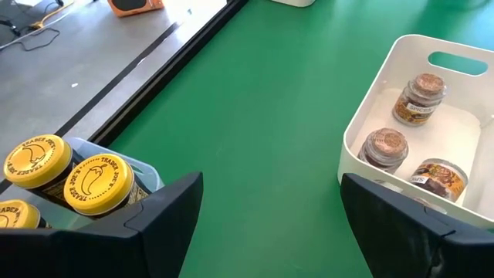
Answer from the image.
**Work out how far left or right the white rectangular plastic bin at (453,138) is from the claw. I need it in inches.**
9.3 inches to the right to line up with the white rectangular plastic bin at (453,138).

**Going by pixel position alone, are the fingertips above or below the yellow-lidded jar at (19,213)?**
In the picture, the fingertips are above the yellow-lidded jar at (19,213).

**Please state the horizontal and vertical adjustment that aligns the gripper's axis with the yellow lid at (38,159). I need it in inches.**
The alignment correction needed for the yellow lid at (38,159) in gripper coordinates is 7.5 inches to the left and 1.2 inches down.

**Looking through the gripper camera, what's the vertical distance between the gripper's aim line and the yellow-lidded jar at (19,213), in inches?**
2.4 inches down.

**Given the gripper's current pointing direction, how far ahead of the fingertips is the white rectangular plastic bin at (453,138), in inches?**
7.4 inches more.

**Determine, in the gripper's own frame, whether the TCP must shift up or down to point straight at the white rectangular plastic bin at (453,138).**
For pointing at the white rectangular plastic bin at (453,138), the required vertical shift in the gripper's own frame is down.

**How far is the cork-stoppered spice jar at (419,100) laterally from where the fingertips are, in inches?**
It comes to 7.2 inches to the right.

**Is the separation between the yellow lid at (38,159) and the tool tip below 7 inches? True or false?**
False

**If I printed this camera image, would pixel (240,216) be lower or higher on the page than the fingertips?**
In the camera image, pixel (240,216) appears lower than the fingertips.

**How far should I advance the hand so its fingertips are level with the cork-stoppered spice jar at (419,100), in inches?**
7.3 inches more.

